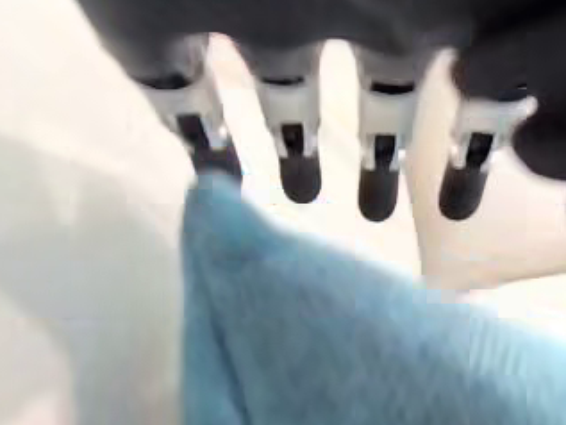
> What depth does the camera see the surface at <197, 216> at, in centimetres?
Approximately 16.0 cm
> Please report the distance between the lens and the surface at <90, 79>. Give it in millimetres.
Approximately 195 mm
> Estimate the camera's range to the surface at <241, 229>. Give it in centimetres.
Approximately 15.6 cm
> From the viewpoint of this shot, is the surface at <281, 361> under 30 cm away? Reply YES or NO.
YES
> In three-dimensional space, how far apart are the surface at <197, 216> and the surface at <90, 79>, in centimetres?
Approximately 6.6 cm
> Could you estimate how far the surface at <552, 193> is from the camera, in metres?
Approximately 0.480 m
